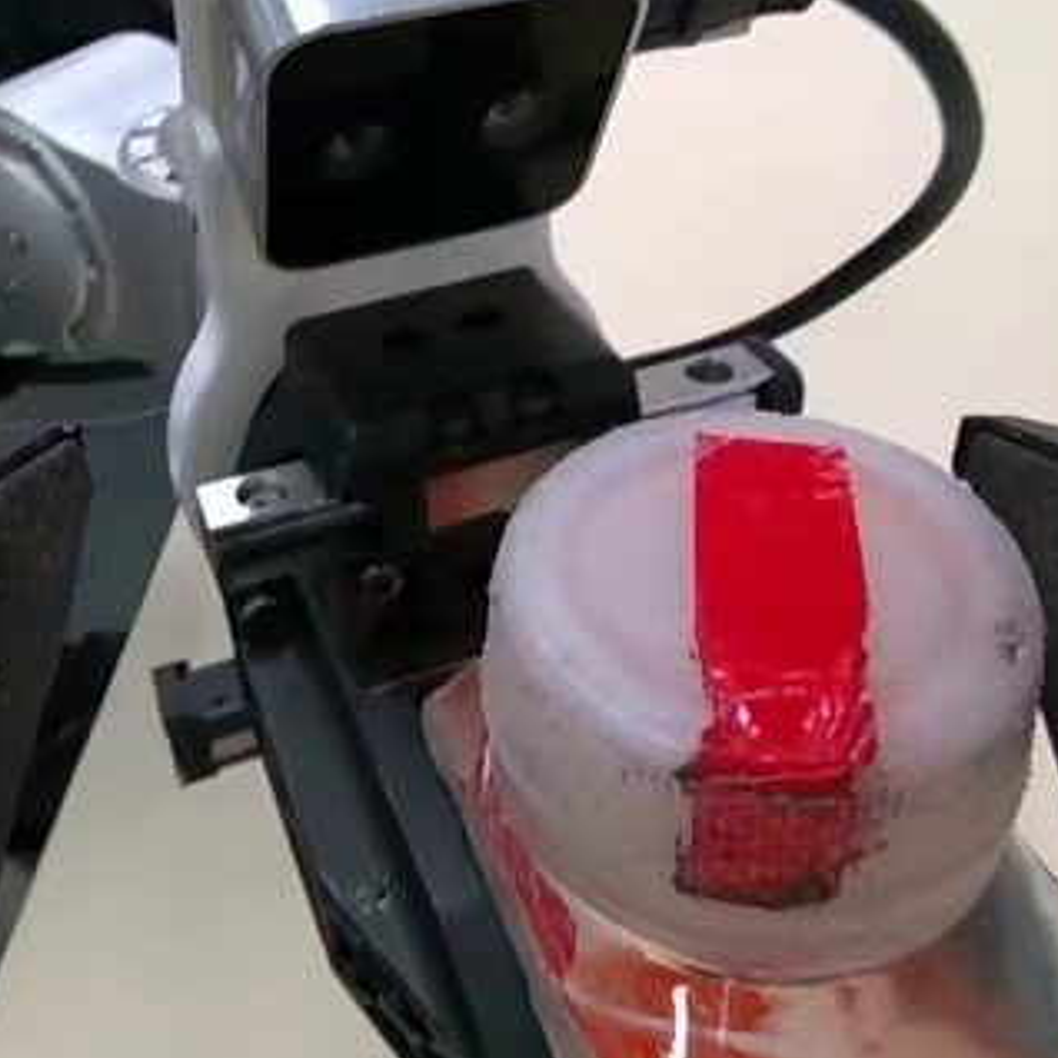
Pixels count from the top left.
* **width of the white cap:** 37 mm
